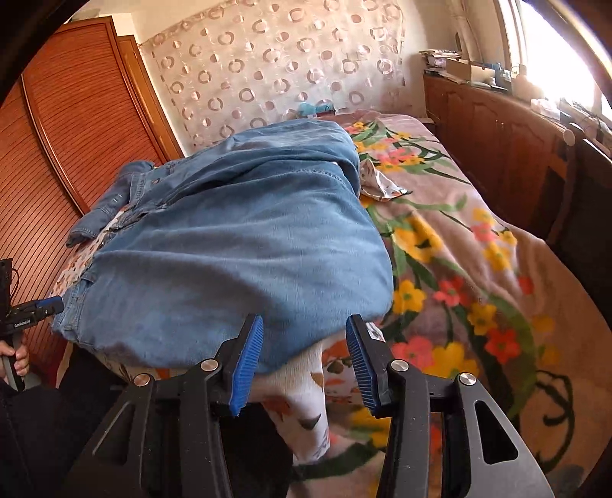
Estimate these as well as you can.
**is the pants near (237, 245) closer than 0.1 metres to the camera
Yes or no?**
no

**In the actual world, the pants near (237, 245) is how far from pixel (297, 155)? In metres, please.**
about 0.165 metres

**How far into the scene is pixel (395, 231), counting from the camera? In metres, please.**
about 0.502 metres

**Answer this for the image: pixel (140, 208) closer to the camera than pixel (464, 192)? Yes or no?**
yes

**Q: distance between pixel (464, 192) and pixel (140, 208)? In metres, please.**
about 0.799 metres

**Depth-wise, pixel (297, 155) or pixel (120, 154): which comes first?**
pixel (297, 155)

